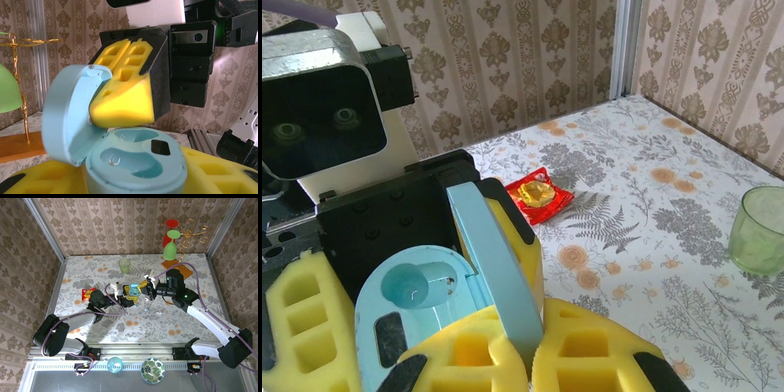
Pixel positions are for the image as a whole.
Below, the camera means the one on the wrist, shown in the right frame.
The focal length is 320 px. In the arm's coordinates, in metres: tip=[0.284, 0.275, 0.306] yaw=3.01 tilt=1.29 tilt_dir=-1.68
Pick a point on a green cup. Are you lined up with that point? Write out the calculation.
Green cup: at (759, 229)
Where the gripper would land if lowered vertically: (529, 317)
Offset right in the picture ≈ 0.250 m
Offset up in the picture ≈ 0.191 m
Picture right, in the arm's axes = (cos(yaw), sin(yaw)) = (cos(3.01), sin(3.01)) = (-0.991, 0.131)
Picture up, in the arm's axes = (-sin(yaw), cos(yaw)) = (-0.131, -0.991)
Move = offset right × picture right + offset up × picture up = 0.250 × (-0.991, 0.131) + 0.191 × (-0.131, -0.991) = (-0.273, -0.157) m
New position = tip + move = (0.284, 0.275) + (-0.273, -0.157) = (0.011, 0.118) m
Length of the move = √((-0.273)² + (-0.157)²) = 0.315 m
Lined up (within 0.02 m)? 0.315 ≥ 0.02, so no
